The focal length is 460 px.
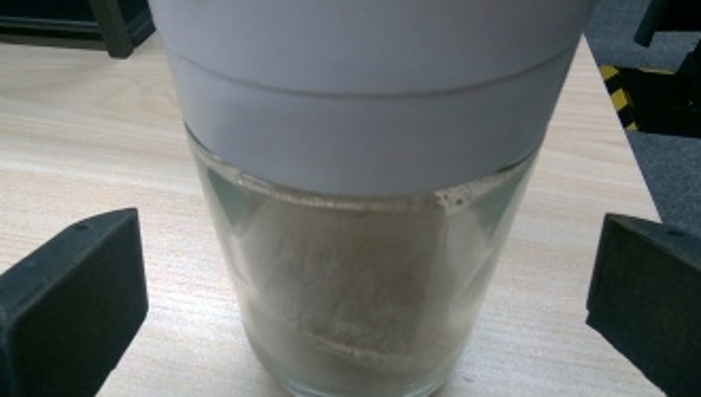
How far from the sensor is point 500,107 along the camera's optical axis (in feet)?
0.222

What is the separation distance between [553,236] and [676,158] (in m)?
1.283

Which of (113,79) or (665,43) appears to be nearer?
(113,79)

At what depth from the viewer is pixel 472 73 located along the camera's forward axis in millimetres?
61

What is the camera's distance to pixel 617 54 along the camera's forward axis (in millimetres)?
1632

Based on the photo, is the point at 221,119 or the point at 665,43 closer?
the point at 221,119

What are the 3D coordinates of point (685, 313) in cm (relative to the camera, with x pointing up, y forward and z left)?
(-1.9, 7.8, -5.4)

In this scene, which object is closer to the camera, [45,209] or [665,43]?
[45,209]

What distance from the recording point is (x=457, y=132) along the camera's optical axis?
2.67 inches

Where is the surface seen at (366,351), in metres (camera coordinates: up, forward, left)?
(-0.037, 0.111, -0.004)

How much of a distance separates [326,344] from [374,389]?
1.09 inches

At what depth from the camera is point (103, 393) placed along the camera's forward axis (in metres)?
0.152

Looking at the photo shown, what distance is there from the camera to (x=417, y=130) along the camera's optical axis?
6.6cm

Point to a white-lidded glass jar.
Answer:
(362, 257)

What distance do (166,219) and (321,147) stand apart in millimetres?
163

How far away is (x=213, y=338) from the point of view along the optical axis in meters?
0.168

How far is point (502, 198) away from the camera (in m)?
0.086

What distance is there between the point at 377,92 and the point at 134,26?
12.90 inches
